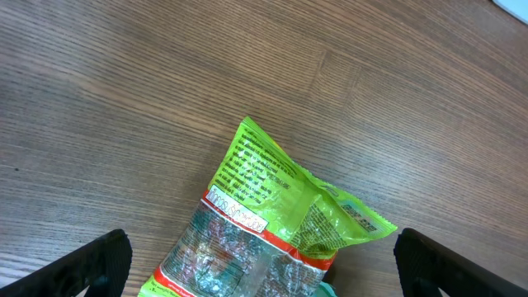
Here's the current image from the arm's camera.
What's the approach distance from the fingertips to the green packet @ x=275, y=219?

0.078 metres

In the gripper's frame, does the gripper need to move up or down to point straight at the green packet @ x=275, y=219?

down

